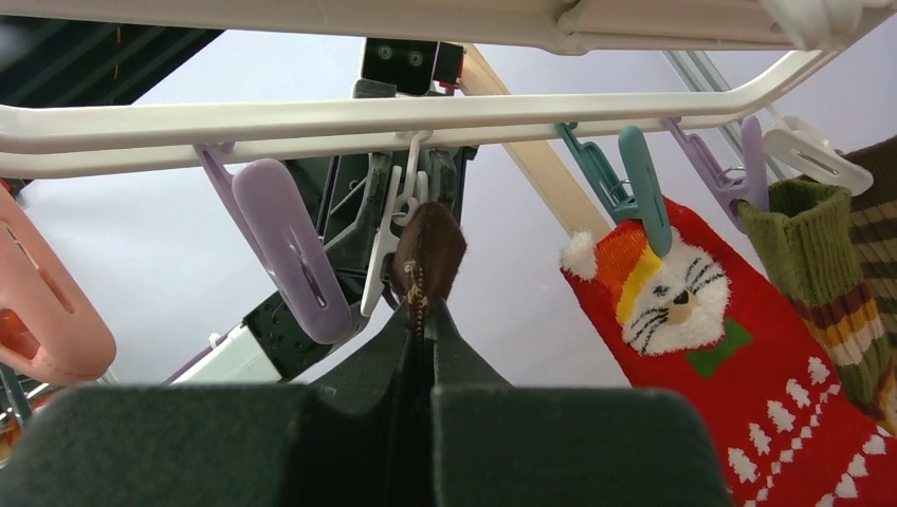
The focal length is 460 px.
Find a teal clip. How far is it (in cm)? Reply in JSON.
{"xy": [640, 206], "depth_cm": 18.9}
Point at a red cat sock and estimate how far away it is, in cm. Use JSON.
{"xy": [699, 326], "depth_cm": 18.9}
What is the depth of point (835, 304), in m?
0.193
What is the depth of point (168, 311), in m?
0.729
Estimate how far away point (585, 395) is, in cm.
3.4
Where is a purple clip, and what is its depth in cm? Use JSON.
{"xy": [746, 187], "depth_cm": 21.5}
